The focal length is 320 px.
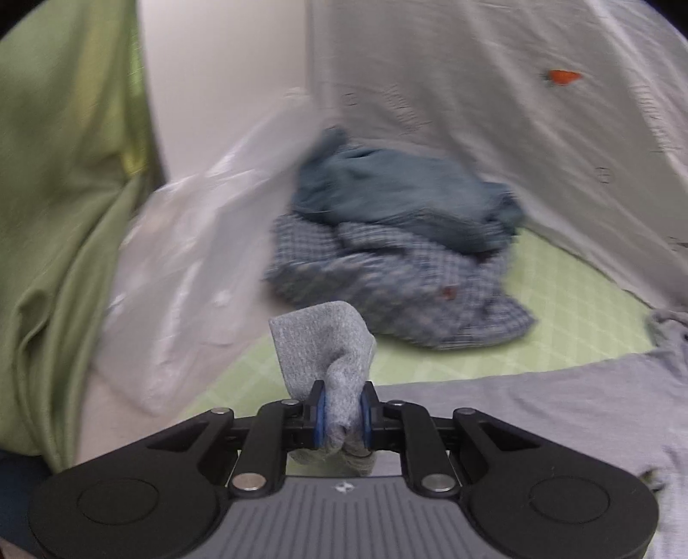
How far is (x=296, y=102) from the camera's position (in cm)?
49.4

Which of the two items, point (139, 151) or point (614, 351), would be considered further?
point (139, 151)

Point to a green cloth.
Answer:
(65, 172)

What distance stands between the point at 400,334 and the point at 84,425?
308 mm

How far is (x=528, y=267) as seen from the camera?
0.42 m

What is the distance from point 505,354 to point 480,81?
0.47 metres

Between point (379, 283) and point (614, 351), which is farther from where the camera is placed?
point (614, 351)

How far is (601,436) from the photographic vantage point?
234 mm

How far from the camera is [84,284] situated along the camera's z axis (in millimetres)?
253

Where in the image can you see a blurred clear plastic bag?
[194,267]

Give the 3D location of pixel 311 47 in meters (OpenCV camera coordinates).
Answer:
(-0.068, -0.554, 0.499)

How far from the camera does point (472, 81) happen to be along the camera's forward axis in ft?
1.40

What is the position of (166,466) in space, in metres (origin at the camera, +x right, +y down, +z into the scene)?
(-0.041, 0.036, 0.060)

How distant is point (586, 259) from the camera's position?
1.509 feet

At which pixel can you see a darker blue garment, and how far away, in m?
(400, 194), 0.356 m

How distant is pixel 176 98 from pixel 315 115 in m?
0.27

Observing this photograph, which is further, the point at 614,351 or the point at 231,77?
the point at 231,77

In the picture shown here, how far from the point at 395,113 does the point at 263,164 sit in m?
0.33

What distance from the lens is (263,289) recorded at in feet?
1.12

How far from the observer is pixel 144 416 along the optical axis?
0.22 meters
